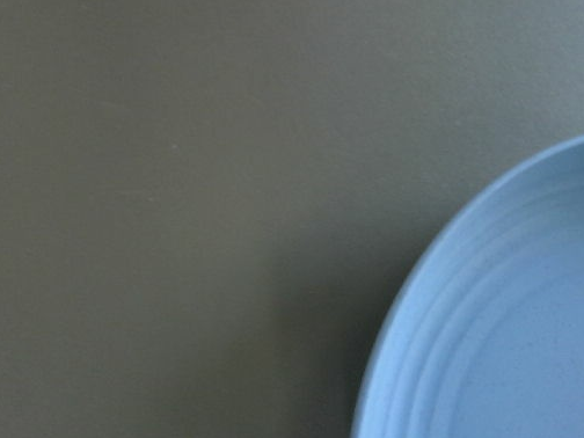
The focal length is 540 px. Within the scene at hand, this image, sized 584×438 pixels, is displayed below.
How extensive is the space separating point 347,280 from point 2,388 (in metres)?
0.11

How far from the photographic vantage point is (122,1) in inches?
7.23

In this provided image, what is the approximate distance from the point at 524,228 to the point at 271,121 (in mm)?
94

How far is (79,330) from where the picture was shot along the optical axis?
0.17 metres

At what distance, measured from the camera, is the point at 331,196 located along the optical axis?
186mm

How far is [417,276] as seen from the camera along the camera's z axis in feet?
0.55

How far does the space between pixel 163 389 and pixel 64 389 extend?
0.099 feet

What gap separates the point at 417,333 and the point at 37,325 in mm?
120

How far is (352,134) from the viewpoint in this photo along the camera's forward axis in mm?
188

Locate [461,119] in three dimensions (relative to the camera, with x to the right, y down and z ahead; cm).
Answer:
(6.2, -3.6, 19.4)

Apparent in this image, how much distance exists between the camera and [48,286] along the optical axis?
17.2 centimetres

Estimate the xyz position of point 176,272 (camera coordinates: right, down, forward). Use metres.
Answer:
(-0.038, 0.018, 0.178)

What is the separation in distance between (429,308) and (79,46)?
0.469ft

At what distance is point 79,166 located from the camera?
17.7 centimetres

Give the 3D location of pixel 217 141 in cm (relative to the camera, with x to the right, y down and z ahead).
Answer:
(-2.5, -2.6, 18.3)

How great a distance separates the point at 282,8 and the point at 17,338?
0.14m

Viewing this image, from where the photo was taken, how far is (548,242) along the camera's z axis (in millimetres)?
186

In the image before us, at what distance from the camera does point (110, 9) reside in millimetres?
183
